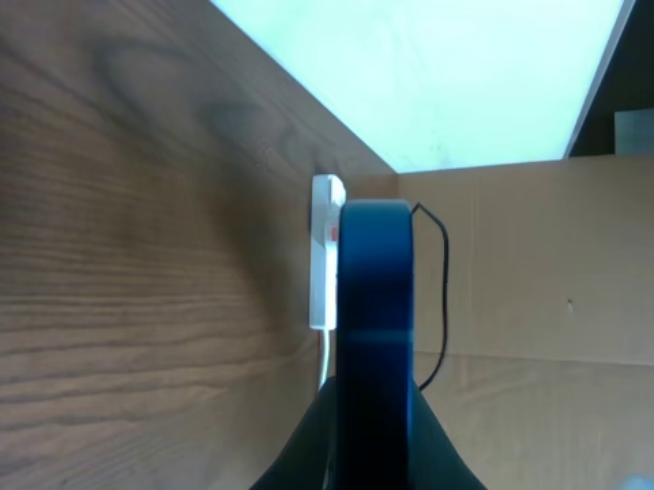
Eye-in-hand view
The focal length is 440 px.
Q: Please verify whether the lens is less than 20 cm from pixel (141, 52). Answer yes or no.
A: No.
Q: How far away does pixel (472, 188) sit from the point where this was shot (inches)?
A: 37.2 in.
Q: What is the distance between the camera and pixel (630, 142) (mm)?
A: 845 mm.
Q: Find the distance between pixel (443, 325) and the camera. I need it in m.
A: 0.939 m.
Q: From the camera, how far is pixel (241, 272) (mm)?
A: 444 mm.
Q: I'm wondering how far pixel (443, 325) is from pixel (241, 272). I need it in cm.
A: 61.6 cm.
